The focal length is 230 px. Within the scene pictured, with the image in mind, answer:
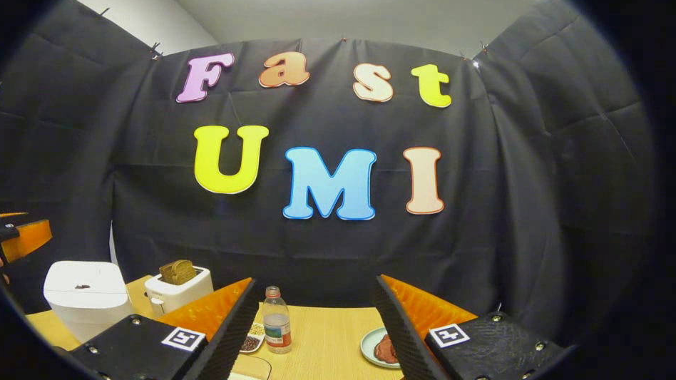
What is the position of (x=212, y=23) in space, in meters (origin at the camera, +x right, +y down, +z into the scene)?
(-1.310, -2.075, 1.573)

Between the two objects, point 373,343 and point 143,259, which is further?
point 143,259

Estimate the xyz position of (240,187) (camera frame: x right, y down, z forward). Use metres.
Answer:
(-0.382, -0.008, 0.851)

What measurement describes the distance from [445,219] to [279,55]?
1095mm

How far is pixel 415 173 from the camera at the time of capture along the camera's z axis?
86.5 centimetres

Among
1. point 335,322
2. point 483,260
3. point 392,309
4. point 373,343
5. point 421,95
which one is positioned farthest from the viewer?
point 421,95

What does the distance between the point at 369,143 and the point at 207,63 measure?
0.92m

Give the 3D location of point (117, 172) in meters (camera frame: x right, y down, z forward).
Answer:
(-1.156, -0.094, 0.787)

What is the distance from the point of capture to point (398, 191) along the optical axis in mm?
861

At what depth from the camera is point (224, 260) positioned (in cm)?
82.8

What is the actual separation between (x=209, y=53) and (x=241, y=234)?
106.0 cm

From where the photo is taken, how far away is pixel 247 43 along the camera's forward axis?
2.884 feet

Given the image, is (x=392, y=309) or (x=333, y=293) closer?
(x=392, y=309)

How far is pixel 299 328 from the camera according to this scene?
1.788 feet

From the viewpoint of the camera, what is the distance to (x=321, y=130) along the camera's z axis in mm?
881

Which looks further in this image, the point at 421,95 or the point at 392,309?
the point at 421,95

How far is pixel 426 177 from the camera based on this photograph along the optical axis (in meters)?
0.86

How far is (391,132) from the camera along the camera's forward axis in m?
0.88

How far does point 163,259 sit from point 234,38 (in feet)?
8.71

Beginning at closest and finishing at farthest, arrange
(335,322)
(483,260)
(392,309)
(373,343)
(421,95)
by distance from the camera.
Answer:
(392,309) < (373,343) < (335,322) < (483,260) < (421,95)

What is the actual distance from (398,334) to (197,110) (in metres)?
1.11

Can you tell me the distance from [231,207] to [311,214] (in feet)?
1.06

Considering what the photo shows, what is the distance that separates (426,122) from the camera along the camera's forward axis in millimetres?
887
